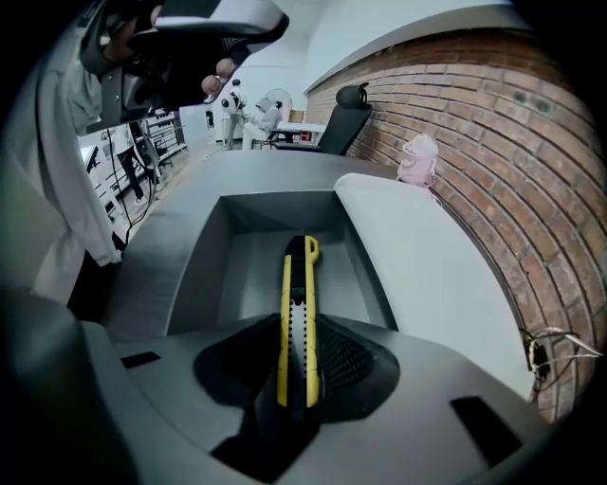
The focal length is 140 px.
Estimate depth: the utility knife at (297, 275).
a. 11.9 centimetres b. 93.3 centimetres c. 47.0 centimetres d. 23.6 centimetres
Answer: a. 11.9 centimetres
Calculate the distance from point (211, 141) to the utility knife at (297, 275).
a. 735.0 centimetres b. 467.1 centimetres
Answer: b. 467.1 centimetres
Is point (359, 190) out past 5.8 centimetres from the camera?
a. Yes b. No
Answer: a. Yes
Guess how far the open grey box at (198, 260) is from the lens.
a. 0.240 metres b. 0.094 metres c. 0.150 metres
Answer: b. 0.094 metres
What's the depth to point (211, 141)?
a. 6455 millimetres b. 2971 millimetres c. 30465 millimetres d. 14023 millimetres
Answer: b. 2971 millimetres
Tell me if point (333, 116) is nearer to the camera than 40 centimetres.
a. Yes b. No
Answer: b. No
